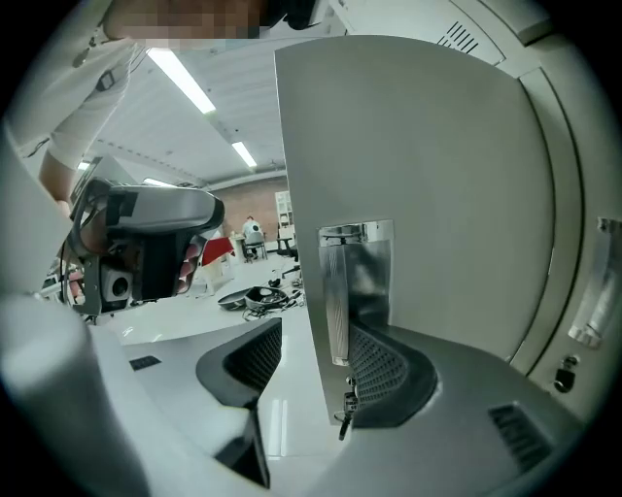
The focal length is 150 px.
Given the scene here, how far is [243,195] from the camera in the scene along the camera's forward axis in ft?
14.530

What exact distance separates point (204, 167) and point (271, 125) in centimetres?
238.4

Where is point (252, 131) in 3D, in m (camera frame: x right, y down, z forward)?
(-1.223, -2.383, 2.439)

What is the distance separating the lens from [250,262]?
377.6 centimetres

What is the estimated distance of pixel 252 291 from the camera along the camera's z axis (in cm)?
150.3

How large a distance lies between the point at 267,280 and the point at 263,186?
3416 millimetres

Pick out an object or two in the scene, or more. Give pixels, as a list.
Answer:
- metal handle (355,281)

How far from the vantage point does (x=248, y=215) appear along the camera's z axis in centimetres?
456.6

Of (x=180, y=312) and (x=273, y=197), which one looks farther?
(x=273, y=197)

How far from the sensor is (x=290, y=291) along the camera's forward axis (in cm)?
170.5

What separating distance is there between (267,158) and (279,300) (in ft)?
13.151

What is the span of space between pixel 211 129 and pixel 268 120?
106.9 cm

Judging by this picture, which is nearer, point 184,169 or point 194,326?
point 194,326

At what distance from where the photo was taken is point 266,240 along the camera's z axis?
476.7 centimetres

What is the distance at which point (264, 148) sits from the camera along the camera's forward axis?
320.3 cm

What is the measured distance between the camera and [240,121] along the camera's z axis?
6.762 feet

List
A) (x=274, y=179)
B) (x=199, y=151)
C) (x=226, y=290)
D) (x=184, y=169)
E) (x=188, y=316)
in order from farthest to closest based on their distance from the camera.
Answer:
(x=274, y=179)
(x=184, y=169)
(x=199, y=151)
(x=226, y=290)
(x=188, y=316)

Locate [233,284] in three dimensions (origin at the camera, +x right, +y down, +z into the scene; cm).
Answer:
(-126.9, 60.6, 219.6)
